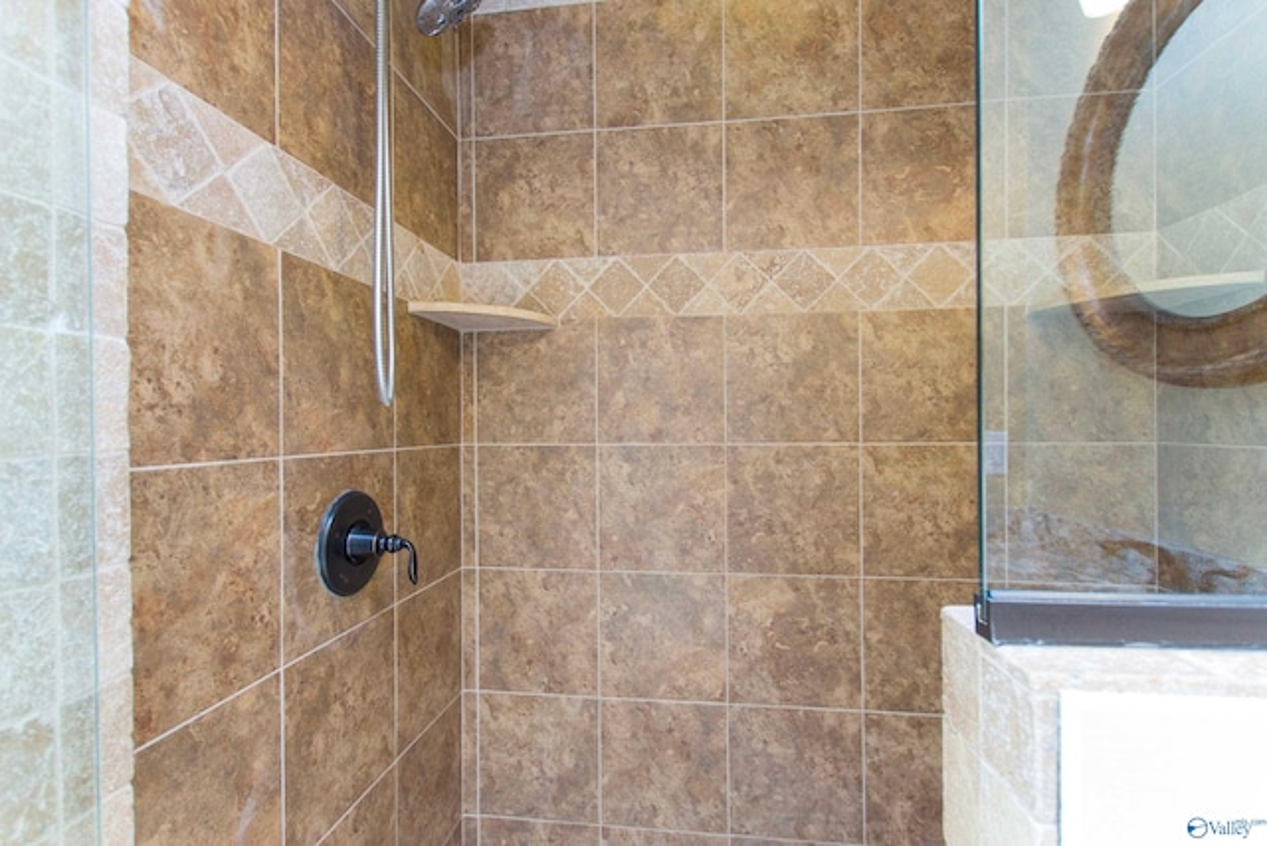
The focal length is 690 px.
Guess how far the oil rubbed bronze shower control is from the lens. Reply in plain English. I'd estimate 1.1 m.
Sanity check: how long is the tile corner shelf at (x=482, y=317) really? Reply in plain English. Roughly 0.3 m.
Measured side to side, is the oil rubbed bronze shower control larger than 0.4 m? no
